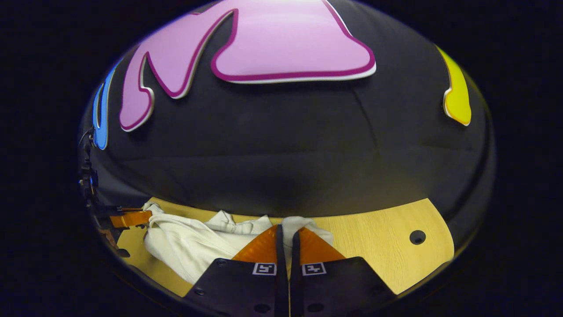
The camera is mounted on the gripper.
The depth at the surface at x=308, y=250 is 8.3 cm.
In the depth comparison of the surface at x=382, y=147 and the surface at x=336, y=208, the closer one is the surface at x=382, y=147.
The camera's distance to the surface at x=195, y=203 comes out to 32.4 cm.
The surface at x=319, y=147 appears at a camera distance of 17.2 cm.
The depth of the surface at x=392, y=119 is 13.4 cm.
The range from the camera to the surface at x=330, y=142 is 16.6 cm.
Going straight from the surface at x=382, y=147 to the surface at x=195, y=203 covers 44.8 cm.
